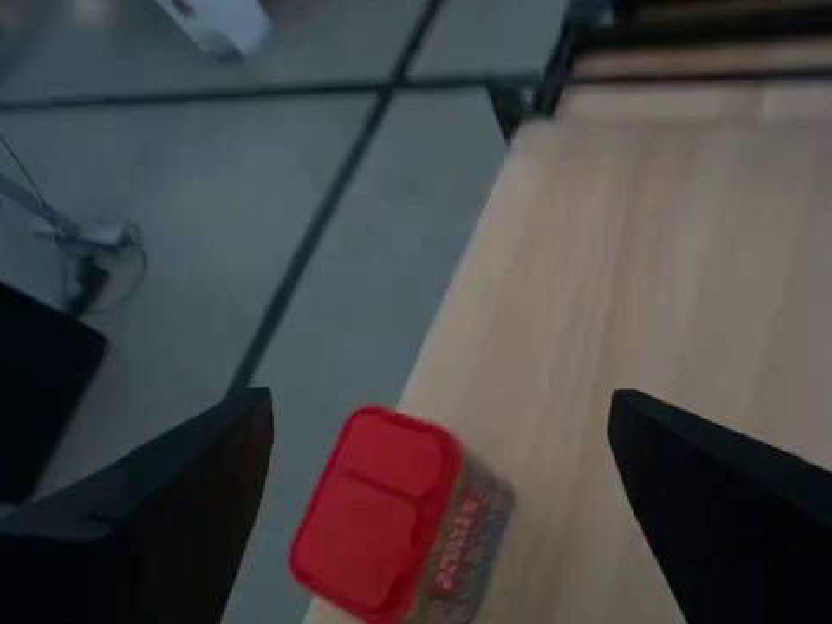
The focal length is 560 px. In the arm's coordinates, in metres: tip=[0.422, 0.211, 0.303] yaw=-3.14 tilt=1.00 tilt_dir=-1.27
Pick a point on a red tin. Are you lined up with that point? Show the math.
Red tin: pixel (380, 513)
Spot straight below the gripper: (579, 554)
Error right in the image ~ -0.048 m
Error up in the image ~ 0.002 m
Image right, in the arm's axes = (cos(yaw), sin(yaw)) = (cos(-3.14), sin(-3.14)) = (-1.000, -0.002)
Image up, in the arm's axes = (-sin(yaw), cos(yaw)) = (0.002, -1.000)
Move = error right * image right + error up * image up = -0.048 * (-1.000, -0.002) + 0.002 * (0.002, -1.000) = (0.048, -0.002) m
Goal = tip + move = (0.422, 0.211) + (0.048, -0.002) = (0.470, 0.209) m
Distance to move = sqrt(0.048**2 + (-0.002)**2) = 0.048 m
Lined up (within 0.02 m)? 0.048 >= 0.02, so no
